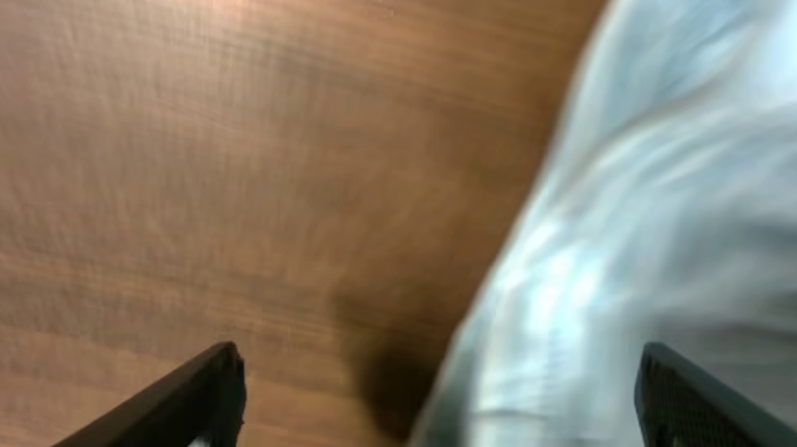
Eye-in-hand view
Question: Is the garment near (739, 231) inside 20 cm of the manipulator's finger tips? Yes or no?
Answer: Yes

